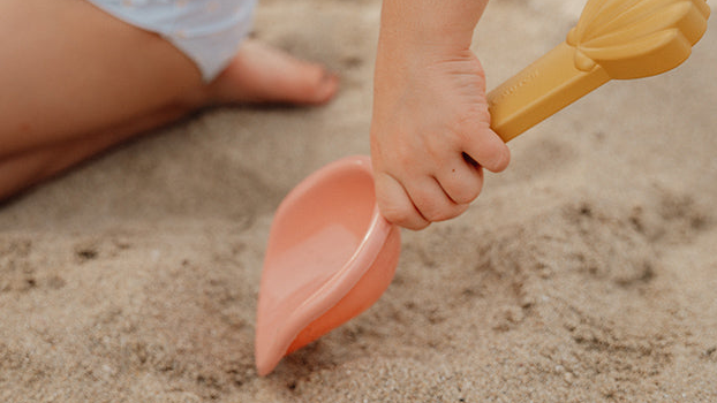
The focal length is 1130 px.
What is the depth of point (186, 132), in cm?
59.5
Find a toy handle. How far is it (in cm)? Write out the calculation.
Pixel: (541, 91)
Edges: (490, 121), (598, 65)
Apparent size = √((598 - 490)² + (121 - 65)²) = 122 px
Real size ≈ 4.4 cm
Distance from the camera = focal length · real size / apparent size = 1130 · 4.4 / 122 = 40.8 cm
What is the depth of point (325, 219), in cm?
49.0
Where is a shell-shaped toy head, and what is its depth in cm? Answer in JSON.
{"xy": [641, 18], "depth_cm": 38.2}
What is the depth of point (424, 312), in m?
0.470
